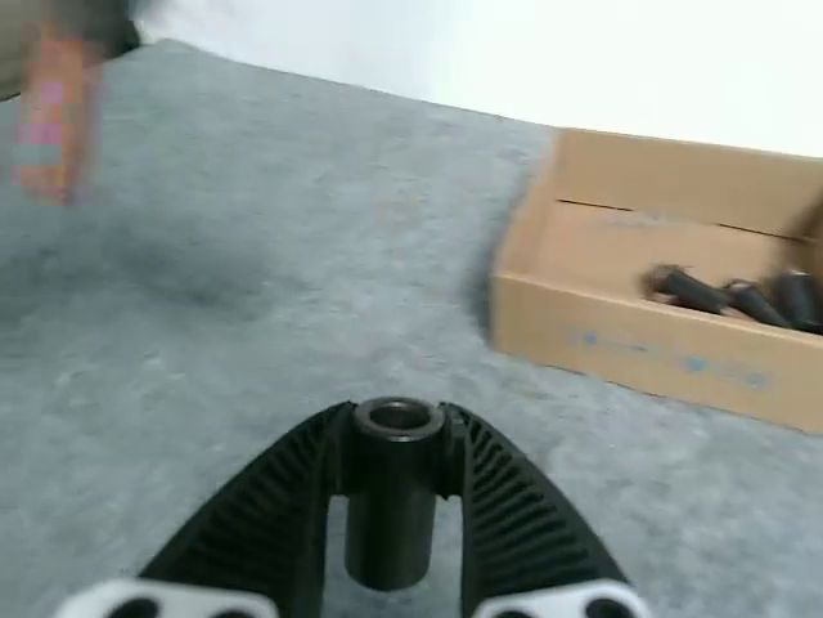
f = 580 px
The short dark metal cylinder sleeve @ (395, 438) — how wide is it in reality?
17 mm
If I'm looking through this camera, how far away is the cardboard box @ (615, 206)?
a) 258 mm
b) 368 mm
b
Let me know the length of the short dark metal cylinder sleeve @ (395, 438).
a) 8 mm
b) 18 mm
c) 38 mm
c
What is the distance between the camera and the short dark metal cylinder sleeve @ (395, 438)?
a) 202 mm
b) 110 mm
b
